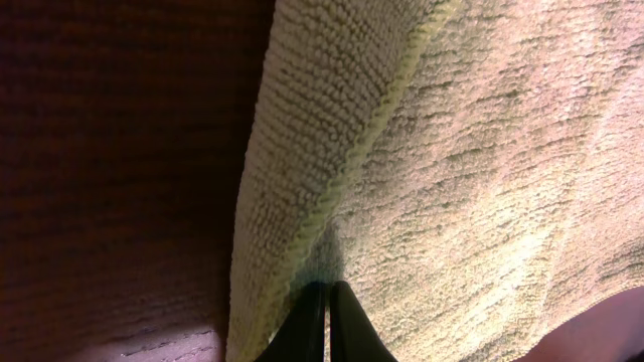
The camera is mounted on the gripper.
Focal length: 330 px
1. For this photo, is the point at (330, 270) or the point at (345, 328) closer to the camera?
the point at (345, 328)
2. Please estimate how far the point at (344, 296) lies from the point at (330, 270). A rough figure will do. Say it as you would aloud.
one centimetre
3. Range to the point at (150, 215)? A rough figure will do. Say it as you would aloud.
seven centimetres
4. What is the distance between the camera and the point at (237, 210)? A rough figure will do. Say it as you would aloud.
seven centimetres
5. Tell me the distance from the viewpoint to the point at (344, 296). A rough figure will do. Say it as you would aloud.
eight centimetres
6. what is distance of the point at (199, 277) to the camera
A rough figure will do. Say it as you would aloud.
eight centimetres
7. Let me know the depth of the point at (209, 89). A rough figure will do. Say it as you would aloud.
six centimetres
